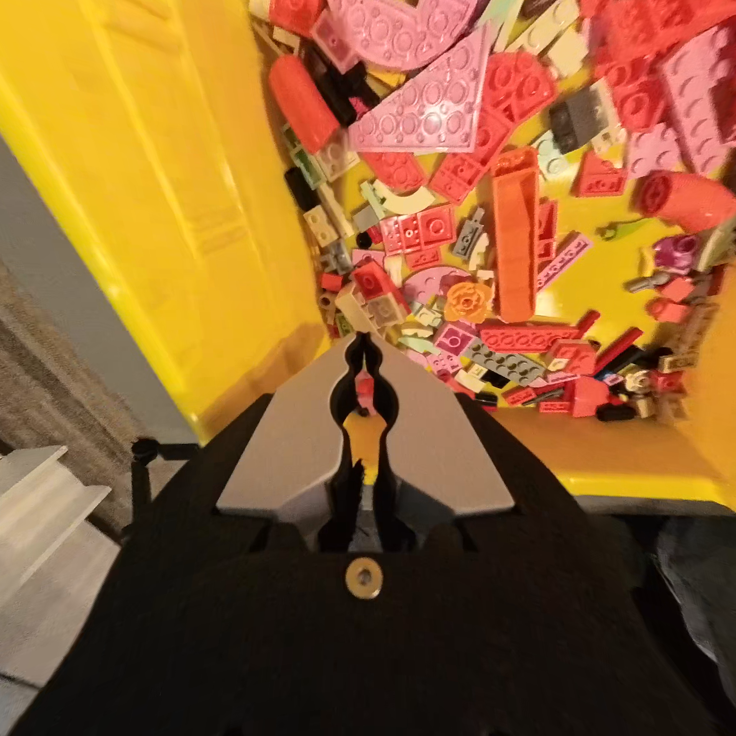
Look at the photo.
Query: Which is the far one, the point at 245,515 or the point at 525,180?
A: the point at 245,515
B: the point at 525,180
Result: B
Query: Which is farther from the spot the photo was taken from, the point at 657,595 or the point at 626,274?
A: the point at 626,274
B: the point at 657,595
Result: B
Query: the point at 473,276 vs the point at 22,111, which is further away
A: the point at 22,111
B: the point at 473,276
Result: B
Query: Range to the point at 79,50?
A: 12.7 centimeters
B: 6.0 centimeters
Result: B
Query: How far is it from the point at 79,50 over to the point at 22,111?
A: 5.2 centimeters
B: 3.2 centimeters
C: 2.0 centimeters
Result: C
